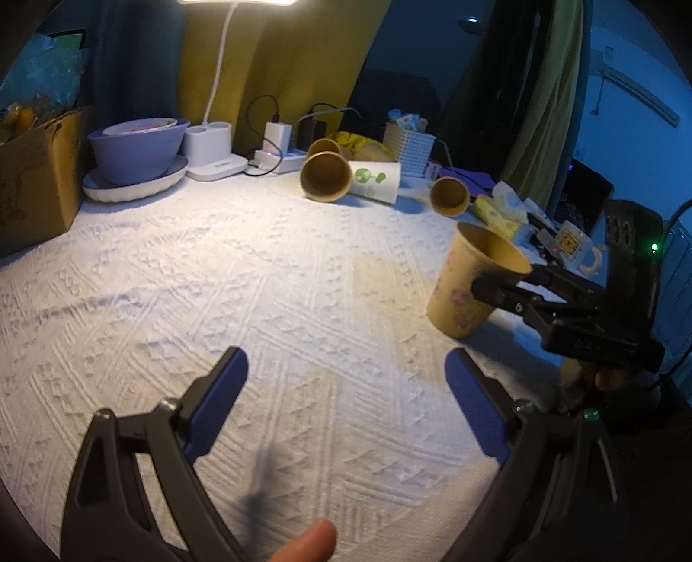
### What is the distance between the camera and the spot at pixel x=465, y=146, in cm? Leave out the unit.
103.9

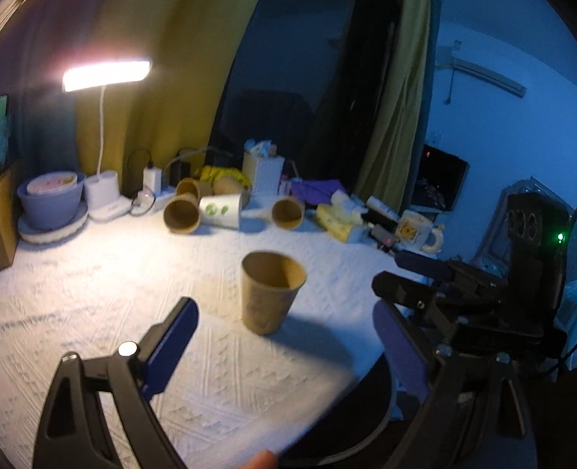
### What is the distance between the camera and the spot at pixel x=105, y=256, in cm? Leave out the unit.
29.0

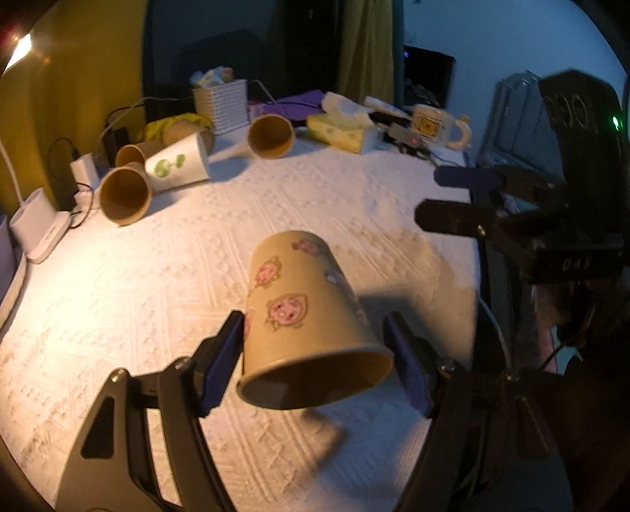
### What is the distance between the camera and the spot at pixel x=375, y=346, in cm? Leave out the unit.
8.0

